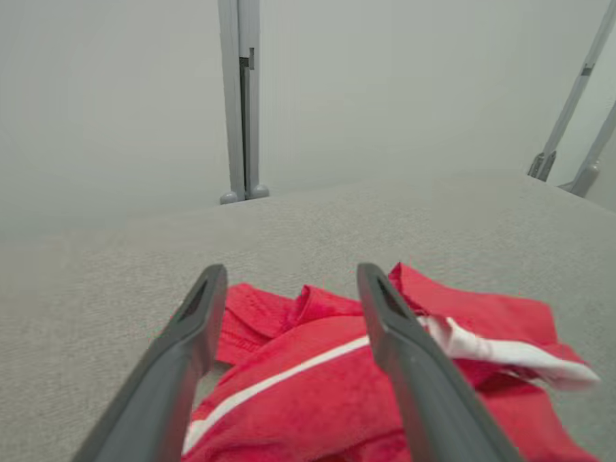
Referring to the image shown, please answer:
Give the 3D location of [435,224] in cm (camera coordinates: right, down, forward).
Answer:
(15.5, -0.7, 40.9)

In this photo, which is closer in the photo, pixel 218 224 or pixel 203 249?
pixel 203 249

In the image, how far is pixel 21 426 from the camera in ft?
0.535

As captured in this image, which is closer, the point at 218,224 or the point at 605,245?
the point at 218,224

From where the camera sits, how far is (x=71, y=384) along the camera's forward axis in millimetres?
186

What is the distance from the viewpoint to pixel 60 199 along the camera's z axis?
533mm

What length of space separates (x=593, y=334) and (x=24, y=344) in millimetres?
439

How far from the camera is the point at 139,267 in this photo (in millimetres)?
284

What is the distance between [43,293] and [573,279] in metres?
0.494

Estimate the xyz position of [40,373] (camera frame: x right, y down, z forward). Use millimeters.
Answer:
(-162, 86, 190)

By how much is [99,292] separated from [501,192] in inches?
22.48

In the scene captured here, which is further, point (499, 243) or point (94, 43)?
point (94, 43)

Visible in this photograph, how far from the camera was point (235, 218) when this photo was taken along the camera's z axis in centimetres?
37.8

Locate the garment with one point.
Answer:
(307, 392)

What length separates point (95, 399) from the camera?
0.180 metres

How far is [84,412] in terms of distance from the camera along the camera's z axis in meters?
0.173

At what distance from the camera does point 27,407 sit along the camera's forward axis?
0.562 feet

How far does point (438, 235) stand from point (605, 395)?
205mm
